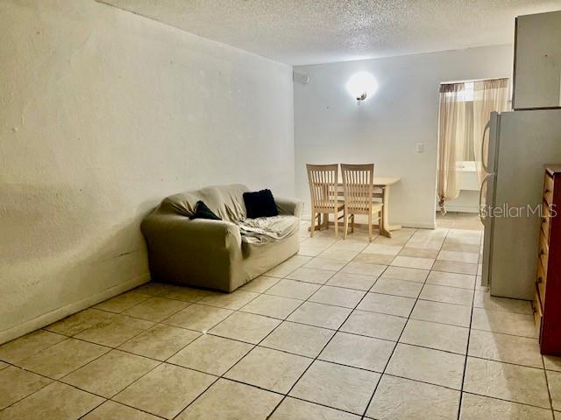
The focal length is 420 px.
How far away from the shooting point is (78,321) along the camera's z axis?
296 centimetres

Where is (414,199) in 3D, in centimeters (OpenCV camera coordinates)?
(186, -15, 578)

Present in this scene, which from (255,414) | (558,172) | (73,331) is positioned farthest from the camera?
(73,331)

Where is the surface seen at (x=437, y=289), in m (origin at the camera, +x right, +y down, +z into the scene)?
(1.32, 0.66, 3.48)

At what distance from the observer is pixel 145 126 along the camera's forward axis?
3.63 metres

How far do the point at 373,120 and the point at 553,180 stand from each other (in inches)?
143

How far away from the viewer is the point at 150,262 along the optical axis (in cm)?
374

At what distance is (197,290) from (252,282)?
485 mm

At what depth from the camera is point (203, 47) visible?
14.1 ft

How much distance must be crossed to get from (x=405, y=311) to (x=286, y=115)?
3.83m

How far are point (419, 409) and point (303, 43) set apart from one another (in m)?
3.96

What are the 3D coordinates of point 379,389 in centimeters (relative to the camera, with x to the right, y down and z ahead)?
(50, 91, 209)

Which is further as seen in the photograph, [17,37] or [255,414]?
[17,37]

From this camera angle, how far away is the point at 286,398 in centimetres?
204

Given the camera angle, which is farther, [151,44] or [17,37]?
[151,44]

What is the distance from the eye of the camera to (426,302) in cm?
321

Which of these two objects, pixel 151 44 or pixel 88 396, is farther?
pixel 151 44

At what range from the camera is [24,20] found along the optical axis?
2.65 m

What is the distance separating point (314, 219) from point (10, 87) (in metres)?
3.66

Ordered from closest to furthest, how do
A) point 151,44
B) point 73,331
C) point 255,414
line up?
1. point 255,414
2. point 73,331
3. point 151,44

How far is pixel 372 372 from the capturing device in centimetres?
225

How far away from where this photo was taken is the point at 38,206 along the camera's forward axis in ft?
9.12

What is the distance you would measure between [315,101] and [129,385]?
4.93 metres
